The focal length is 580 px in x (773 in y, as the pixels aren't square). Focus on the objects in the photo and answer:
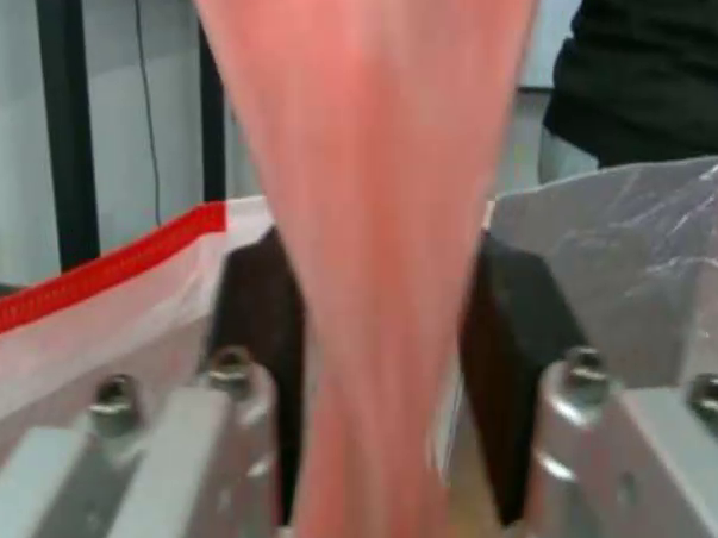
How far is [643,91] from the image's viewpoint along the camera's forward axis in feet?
2.535

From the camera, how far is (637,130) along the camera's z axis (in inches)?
30.79

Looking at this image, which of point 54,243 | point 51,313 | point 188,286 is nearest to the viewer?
point 51,313

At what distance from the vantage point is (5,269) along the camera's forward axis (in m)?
0.766

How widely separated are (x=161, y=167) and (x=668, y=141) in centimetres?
87.8

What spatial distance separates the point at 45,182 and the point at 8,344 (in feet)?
2.543

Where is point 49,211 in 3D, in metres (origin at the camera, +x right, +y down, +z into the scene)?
(-0.460, -0.064, 0.835)

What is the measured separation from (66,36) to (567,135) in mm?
704

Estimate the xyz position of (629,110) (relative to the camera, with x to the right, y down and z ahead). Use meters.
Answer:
(0.358, -0.159, 0.784)

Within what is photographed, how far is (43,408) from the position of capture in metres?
0.154

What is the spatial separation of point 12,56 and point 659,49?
847 millimetres

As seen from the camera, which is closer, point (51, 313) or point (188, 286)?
point (51, 313)

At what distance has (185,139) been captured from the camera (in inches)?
47.76

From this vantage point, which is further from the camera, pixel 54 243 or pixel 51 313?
pixel 54 243

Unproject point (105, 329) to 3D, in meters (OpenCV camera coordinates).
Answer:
(-0.073, 0.013, 0.164)

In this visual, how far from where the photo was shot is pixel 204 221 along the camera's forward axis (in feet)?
0.616

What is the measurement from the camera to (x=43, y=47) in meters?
0.705

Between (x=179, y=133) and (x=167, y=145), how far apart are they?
0.049 meters

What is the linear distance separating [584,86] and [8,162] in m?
0.803

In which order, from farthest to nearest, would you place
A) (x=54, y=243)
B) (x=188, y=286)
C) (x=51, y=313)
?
1. (x=54, y=243)
2. (x=188, y=286)
3. (x=51, y=313)

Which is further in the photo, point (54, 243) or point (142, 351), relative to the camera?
point (54, 243)

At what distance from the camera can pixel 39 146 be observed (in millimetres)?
801

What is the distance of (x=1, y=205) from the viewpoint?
74.8 cm
